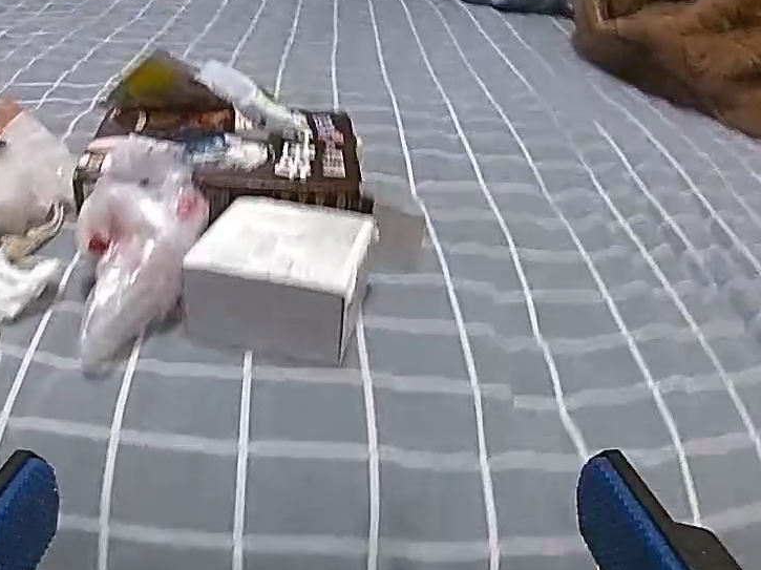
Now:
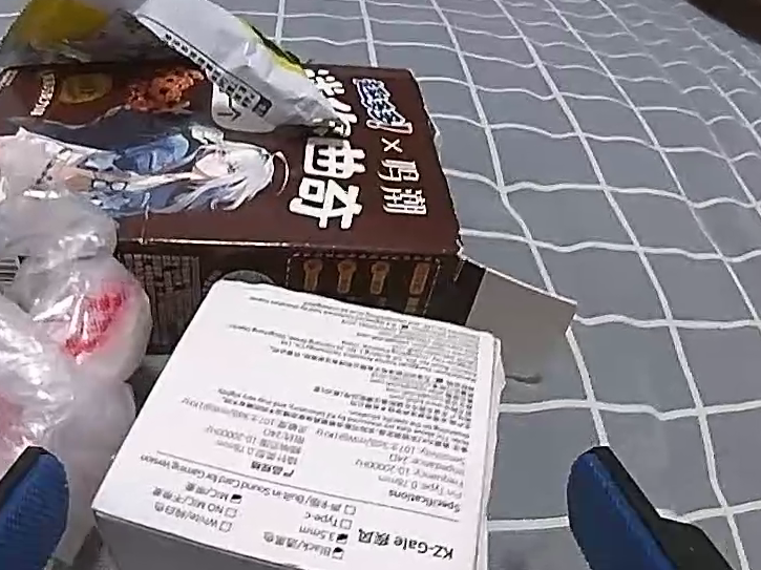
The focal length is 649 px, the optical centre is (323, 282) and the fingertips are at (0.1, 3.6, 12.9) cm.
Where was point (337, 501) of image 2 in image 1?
[288, 260]
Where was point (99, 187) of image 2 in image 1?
[178, 158]
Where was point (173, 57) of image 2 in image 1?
[212, 103]
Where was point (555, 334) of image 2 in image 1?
[418, 236]
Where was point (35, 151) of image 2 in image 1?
[141, 144]
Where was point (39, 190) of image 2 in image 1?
[151, 154]
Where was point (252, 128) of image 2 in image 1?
[257, 136]
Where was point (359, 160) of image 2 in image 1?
[312, 151]
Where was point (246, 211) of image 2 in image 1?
[253, 171]
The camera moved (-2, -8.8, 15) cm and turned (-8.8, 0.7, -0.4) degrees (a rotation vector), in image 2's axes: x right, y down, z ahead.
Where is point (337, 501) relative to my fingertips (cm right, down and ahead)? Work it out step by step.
In image 1: (288, 260)
Lens distortion: small
Corrected for the turn = (288, 260) rotated by (8.8, -0.7, 0.4) degrees = (280, 159)
Disparity in y = 159 - 501 = -342 px
Pixels from centre = 159 - 282 = -123 px
Depth = (focal length * move down - pixels from centre * move ahead) / disparity = (649 * (-8.8) - (-123) * 15) / (-342) = (-5711.2 - (-1845)) / (-342) = -3866.2 / (-342) = 11.3 cm
Right of the camera ≈ 0.3 cm
Down from the camera ≈ 4.0 cm
Offset = (right, down, depth) - fingertips = (0.3, 4.0, 11.3) - (0.1, 3.6, 12.9) = (0.2, 0.4, -1.6) cm
Between the fingers? yes
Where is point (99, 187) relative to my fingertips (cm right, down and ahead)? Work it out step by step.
In image 1: (178, 158)
Lens distortion: small
Corrected for the turn = (178, 158) rotated by (8.8, -0.7, 0.4) degrees = (164, 49)
Disparity in y = 49 - 187 = -138 px
Pixels from centre = 49 - 282 = -233 px
Depth = (focal length * move down - pixels from centre * move ahead) / disparity = (649 * (-8.8) - (-233) * 15) / (-138) = (-5711.2 - (-3495)) / (-138) = -2216.2 / (-138) = 16.1 cm
Right of the camera ≈ -5.8 cm
Down from the camera ≈ -2.5 cm
Offset = (right, down, depth) - fingertips = (-5.8, -2.5, 16.1) - (0.1, 3.6, 12.9) = (-5.9, -6.1, 3.2) cm
Between the fingers? no
